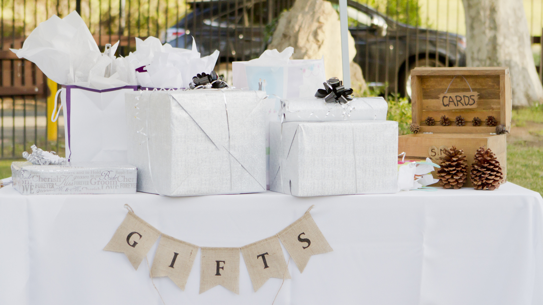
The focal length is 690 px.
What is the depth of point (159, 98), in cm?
176.7
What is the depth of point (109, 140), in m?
2.00
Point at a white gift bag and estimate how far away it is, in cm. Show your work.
Pixel: (94, 123)
Edge pixels: (82, 87), (107, 161)
Size in pixels = √((107 - 82)² + (161 - 87)²) = 78 px
True size ≈ 22.4 cm
Depth = focal length × true size / size in pixels = 690 × 22.4 / 78 = 198.2 cm
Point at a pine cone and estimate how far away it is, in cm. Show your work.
Pixel: (453, 169)
Edge pixels: (450, 187), (455, 146)
Size in pixels = √((455 - 450)² + (187 - 146)²) = 41 px
True size ≈ 11.9 cm
Depth = focal length × true size / size in pixels = 690 × 11.9 / 41 = 200.3 cm
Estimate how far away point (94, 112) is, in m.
1.97
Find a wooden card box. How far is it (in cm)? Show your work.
Pixel: (438, 107)
Edge pixels: (399, 138), (510, 90)
Size in pixels = √((510 - 399)² + (138 - 90)²) = 121 px
True size ≈ 40.8 cm
Depth = focal length × true size / size in pixels = 690 × 40.8 / 121 = 232.7 cm
